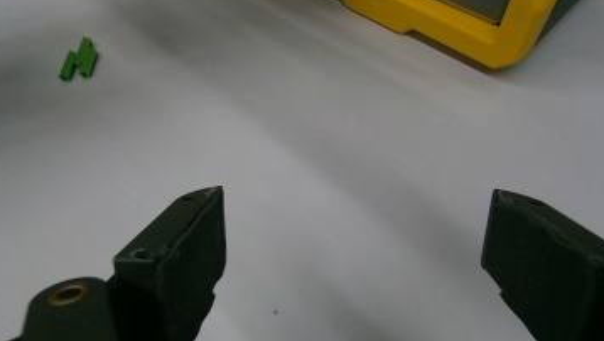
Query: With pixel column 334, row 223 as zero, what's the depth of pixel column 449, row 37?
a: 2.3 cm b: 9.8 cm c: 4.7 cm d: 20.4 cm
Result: c: 4.7 cm
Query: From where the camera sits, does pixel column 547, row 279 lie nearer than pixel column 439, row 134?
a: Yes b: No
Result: a: Yes
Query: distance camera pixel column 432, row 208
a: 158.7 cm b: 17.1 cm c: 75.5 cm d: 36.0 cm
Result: b: 17.1 cm
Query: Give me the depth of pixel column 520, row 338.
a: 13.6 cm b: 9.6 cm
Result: a: 13.6 cm
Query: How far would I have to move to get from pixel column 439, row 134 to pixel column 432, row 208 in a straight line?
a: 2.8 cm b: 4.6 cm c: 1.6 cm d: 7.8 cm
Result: b: 4.6 cm
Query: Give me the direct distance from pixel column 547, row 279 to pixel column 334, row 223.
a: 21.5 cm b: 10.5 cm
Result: b: 10.5 cm
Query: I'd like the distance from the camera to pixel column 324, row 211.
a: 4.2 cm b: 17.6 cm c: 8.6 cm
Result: b: 17.6 cm
